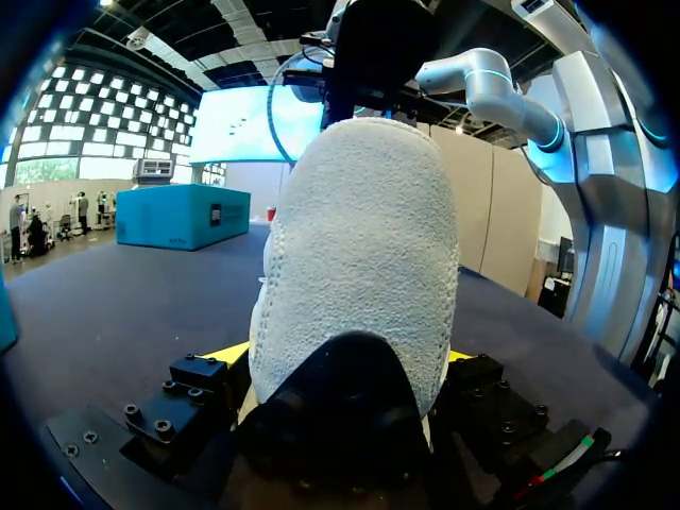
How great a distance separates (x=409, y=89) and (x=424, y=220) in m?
0.139

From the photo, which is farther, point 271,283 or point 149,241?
point 149,241

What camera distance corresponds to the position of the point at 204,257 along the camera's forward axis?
14.49 inches

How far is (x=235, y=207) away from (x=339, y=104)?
55.0 cm

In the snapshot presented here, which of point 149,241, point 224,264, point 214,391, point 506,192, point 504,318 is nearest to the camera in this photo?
point 214,391

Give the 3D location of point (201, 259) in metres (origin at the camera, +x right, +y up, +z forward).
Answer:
(-0.245, 0.001, 0.350)

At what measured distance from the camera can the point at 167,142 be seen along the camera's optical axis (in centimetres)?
378.9

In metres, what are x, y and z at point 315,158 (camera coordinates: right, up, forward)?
(-0.008, 0.037, 0.076)

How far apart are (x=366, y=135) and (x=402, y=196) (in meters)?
0.027

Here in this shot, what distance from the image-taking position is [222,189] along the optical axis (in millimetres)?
501

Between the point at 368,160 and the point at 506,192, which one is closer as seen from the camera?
the point at 368,160

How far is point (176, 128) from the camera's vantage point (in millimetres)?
3758

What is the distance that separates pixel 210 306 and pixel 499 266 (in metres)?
2.823

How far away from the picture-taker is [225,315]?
0.609 feet

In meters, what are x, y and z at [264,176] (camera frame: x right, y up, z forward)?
(-0.866, 0.976, 2.407)

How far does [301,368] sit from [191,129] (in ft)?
20.608

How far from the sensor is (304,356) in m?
0.065

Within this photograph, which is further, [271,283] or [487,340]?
[487,340]

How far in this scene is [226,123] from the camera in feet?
4.290

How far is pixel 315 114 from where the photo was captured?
4.525 feet

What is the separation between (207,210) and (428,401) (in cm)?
53.0

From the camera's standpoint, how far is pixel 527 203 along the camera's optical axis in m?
1.908

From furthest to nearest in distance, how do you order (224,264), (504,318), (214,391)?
(224,264) → (504,318) → (214,391)
